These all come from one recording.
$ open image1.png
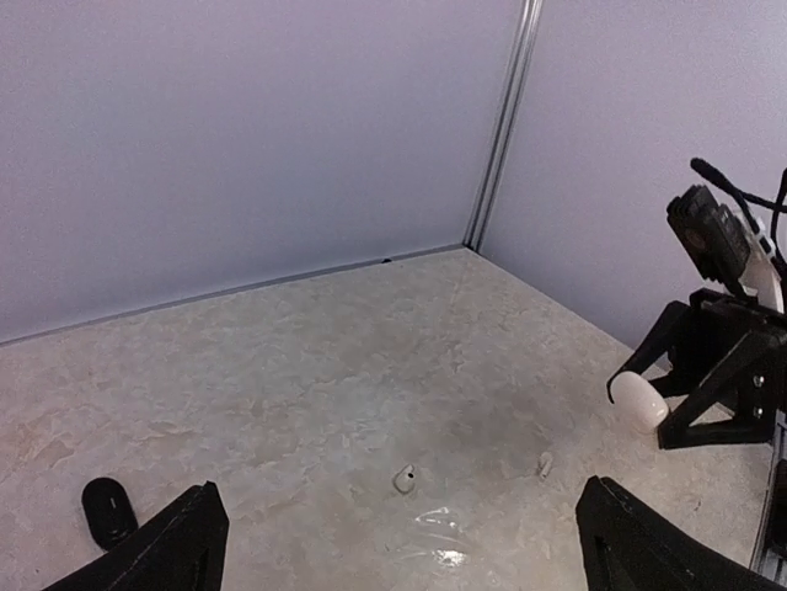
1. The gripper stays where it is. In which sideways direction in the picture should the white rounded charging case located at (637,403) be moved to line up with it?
left
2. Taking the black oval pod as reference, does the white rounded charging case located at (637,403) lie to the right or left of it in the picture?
right
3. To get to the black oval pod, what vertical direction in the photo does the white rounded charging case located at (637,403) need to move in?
down
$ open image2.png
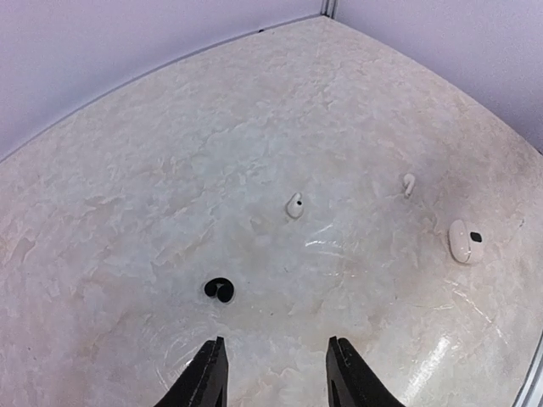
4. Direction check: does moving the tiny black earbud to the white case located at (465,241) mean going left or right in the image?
right
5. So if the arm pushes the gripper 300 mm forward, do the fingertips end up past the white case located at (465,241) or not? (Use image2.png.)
yes
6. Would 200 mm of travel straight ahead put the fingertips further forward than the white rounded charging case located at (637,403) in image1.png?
yes
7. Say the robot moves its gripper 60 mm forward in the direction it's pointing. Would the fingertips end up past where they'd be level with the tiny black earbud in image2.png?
no
